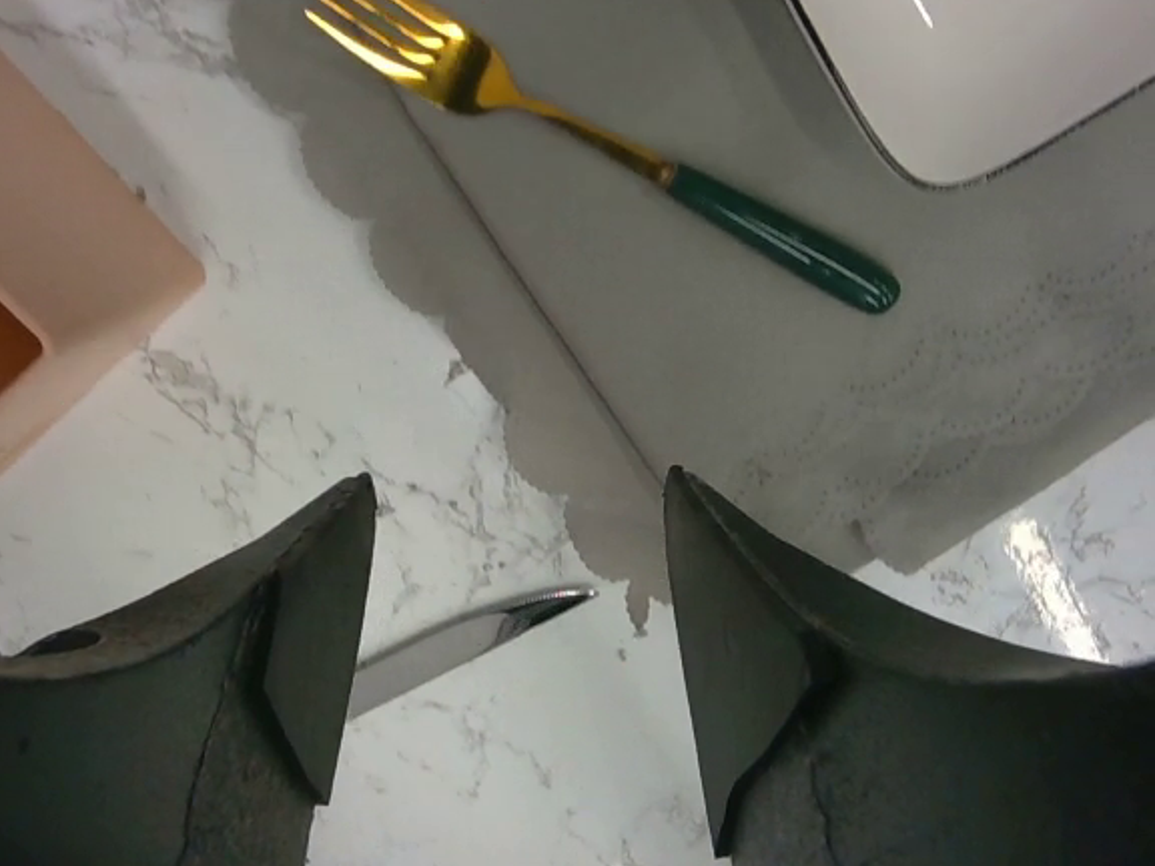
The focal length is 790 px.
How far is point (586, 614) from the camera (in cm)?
29.9
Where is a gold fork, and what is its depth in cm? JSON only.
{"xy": [408, 39], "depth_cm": 22.3}
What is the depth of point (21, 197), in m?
0.198
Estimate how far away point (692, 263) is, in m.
0.245
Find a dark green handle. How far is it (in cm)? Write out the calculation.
Location: (827, 263)
Opposite edges: (673, 177), (895, 301)
Span in pixels = sqrt((895 - 673)^2 + (301 - 177)^2) = 254 px
Real span: about 8.0 cm
Depth = focal length * real span / span in pixels = 790 * 8.0 / 254 = 24.9 cm
